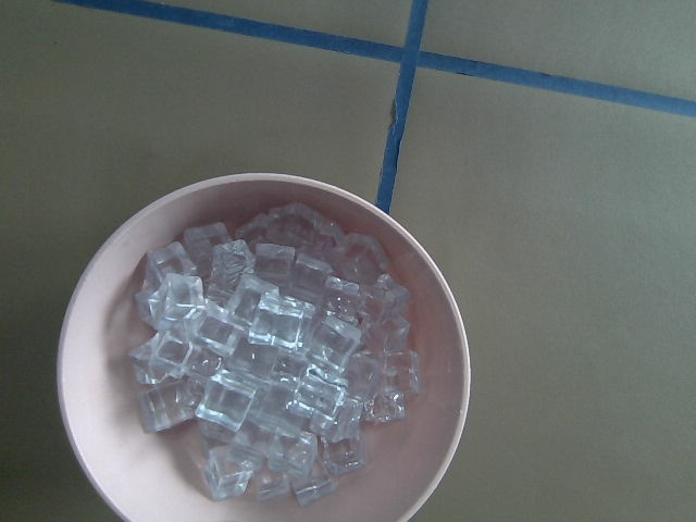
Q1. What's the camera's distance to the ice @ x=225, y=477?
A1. Somewhere near 0.296 m.

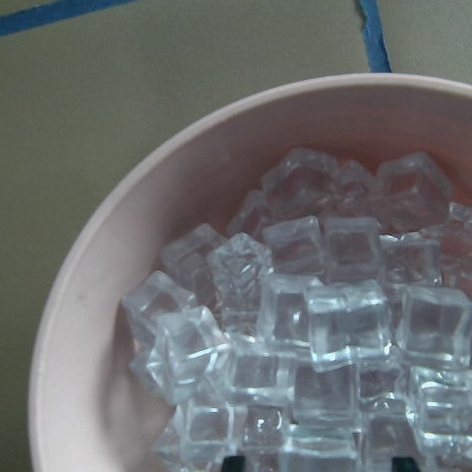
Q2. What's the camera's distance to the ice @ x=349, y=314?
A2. Somewhere near 0.144 m.

